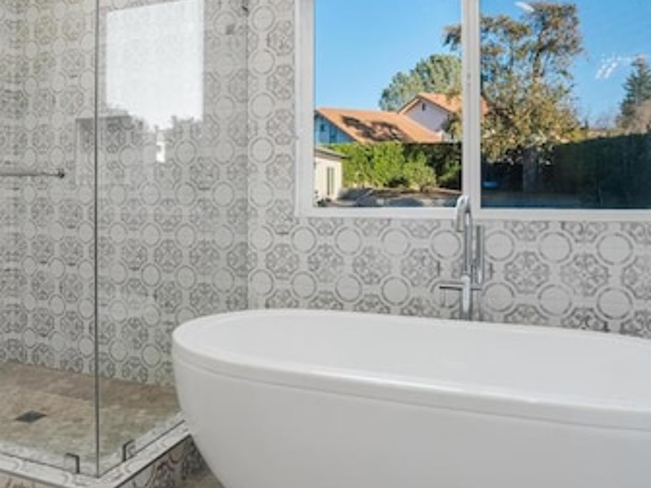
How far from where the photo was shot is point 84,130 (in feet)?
6.85

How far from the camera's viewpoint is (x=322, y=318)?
2408 mm

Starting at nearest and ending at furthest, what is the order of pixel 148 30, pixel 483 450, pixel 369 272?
pixel 483 450 → pixel 148 30 → pixel 369 272

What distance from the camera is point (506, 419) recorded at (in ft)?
4.78

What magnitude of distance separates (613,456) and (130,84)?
1909 mm

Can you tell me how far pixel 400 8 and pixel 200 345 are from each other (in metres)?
1.82

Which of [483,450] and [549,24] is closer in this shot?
[483,450]

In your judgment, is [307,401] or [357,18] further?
[357,18]

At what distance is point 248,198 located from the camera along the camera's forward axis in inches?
112

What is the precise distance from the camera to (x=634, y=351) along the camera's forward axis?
2085mm

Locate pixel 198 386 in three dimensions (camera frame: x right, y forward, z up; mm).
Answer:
(-387, 1760, -420)

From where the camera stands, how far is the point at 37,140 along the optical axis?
225 cm

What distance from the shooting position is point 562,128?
257cm

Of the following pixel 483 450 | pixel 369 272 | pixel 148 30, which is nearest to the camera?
pixel 483 450

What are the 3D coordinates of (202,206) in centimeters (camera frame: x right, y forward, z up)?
(-56, 256, 17)

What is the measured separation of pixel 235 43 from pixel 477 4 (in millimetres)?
1110

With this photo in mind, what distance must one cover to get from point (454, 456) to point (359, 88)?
181cm

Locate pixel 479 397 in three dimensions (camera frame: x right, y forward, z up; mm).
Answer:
(353, 1464, -355)

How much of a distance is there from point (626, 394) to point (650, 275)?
0.55 meters

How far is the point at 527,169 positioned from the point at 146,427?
1.90 metres

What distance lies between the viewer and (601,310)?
2.47 meters

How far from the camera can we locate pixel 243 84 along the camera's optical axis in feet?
9.04
